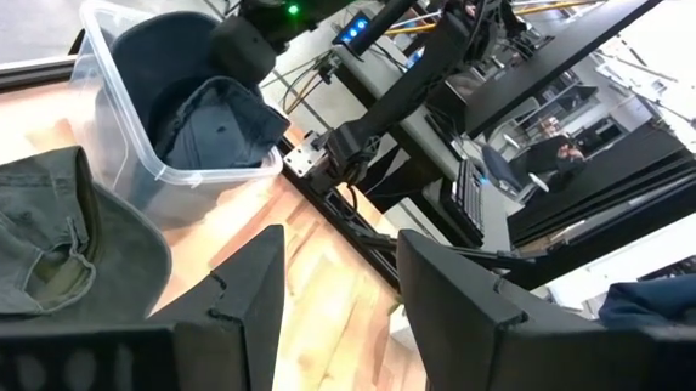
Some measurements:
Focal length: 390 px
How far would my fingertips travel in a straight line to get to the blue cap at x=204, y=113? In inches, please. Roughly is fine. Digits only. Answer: 15
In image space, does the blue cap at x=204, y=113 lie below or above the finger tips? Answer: above
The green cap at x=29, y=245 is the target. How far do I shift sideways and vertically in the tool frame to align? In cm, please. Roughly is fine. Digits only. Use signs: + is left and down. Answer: [28, 14]
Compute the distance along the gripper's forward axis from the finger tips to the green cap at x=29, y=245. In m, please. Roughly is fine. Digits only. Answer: 0.23
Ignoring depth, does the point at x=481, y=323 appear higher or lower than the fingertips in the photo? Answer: lower
